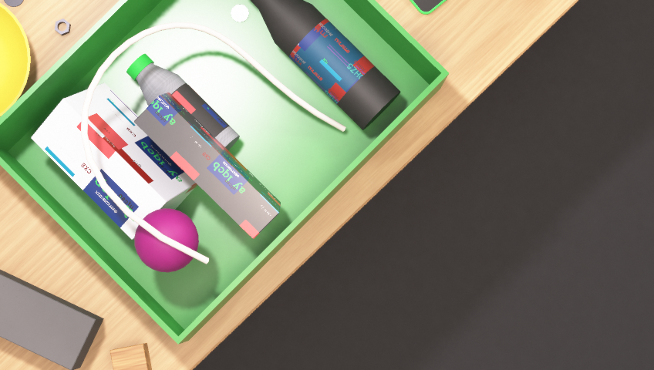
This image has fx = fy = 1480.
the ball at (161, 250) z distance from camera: 1.51 metres
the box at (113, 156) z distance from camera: 1.55 metres
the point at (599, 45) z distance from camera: 2.31 metres
